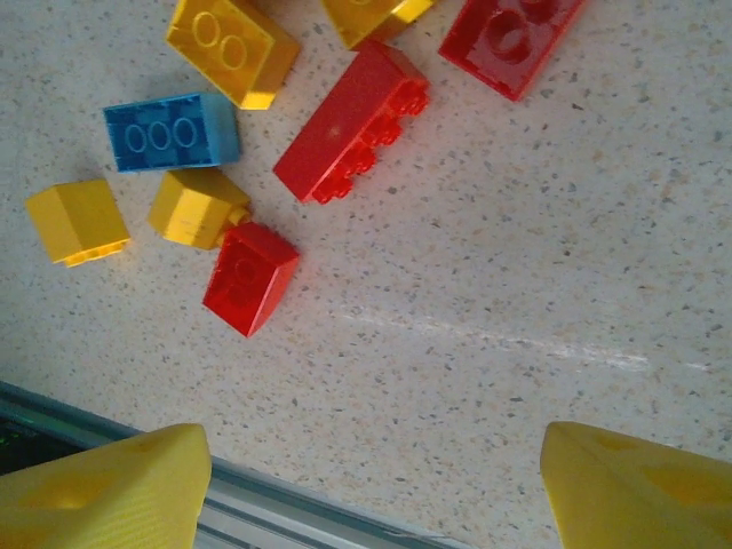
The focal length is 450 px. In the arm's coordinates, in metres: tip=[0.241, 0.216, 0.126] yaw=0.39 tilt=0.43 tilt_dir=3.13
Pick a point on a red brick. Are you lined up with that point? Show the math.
Red brick: at (510, 40)
Going straight down, the gripper lands at: (476, 284)
Error right in the picture: about 0.010 m
Error up in the picture: about 0.091 m
Picture right, in the arm's axes = (cos(yaw), sin(yaw)) = (cos(0.39), sin(0.39)) = (0.925, 0.380)
Picture up, in the arm's axes = (-sin(yaw), cos(yaw)) = (-0.380, 0.925)
Move = error right * picture right + error up * picture up = 0.010 * (0.925, 0.380) + 0.091 * (-0.380, 0.925) = (-0.025, 0.088) m
Target = tip + move = (0.241, 0.216) + (-0.025, 0.088) = (0.216, 0.304) m
Distance to move = sqrt((-0.025)^2 + 0.088^2) = 0.091 m
Lined up (within 0.02 m)? 0.091 >= 0.02, so no
